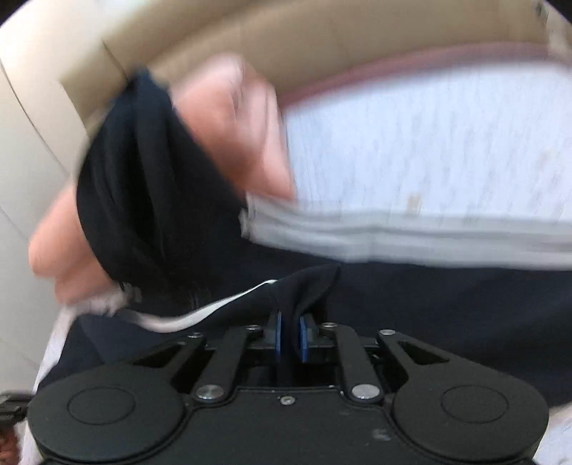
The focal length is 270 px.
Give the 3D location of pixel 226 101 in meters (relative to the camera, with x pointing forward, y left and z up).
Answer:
(0.304, 0.082, 0.194)

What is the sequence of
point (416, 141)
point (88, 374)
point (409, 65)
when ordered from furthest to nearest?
point (409, 65) > point (416, 141) > point (88, 374)

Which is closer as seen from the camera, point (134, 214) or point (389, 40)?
point (134, 214)

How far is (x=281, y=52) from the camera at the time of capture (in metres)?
0.625

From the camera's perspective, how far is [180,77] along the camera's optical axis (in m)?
0.680

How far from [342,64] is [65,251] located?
0.841 meters

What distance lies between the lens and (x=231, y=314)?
137 mm

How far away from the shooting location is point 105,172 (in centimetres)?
23.7

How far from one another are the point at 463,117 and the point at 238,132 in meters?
0.356

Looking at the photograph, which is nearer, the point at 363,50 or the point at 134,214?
the point at 134,214

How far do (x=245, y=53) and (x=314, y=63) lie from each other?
208 mm

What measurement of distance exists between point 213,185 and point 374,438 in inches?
10.06

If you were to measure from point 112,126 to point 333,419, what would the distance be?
322 millimetres

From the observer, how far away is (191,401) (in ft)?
0.172

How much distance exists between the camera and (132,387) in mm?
52

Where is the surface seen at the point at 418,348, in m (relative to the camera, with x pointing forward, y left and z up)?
(0.077, -0.043, -0.033)

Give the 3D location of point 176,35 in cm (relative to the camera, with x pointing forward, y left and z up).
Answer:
(59.3, 36.3, 69.0)

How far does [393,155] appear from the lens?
1.072 ft

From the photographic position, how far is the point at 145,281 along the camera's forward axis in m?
0.272

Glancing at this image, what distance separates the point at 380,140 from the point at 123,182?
0.352m

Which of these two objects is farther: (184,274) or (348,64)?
(348,64)

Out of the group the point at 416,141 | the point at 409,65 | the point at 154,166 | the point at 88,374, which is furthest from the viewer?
the point at 409,65

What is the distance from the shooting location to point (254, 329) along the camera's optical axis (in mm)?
96
